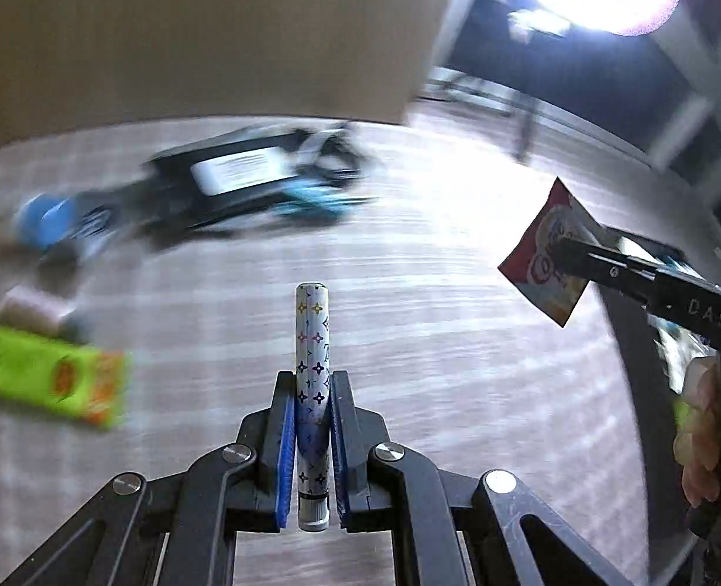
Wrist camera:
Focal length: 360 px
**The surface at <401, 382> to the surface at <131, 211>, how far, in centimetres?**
It's about 23.2 cm.

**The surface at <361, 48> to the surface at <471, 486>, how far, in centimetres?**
It's about 36.7 cm.

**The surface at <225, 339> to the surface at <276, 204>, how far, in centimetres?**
It's about 11.3 cm.

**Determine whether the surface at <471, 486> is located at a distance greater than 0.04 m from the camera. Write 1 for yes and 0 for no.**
1

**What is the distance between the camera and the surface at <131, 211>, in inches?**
Depth: 9.0 in.

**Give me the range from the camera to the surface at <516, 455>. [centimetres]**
22.6 cm, roughly.

